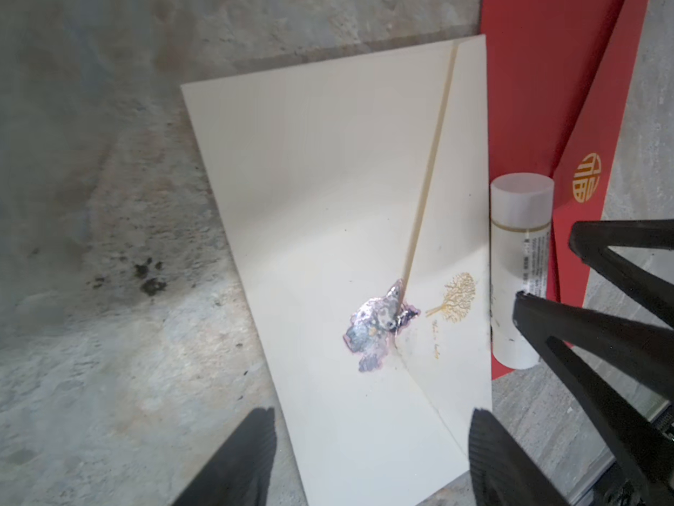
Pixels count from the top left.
Q: In a selfie-style mirrored version of this photo, is the gold emblem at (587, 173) on the right side?
A: no
Q: In the camera image, if the gripper moves a little to the left, is it moving away from or toward the white tube?
A: away from
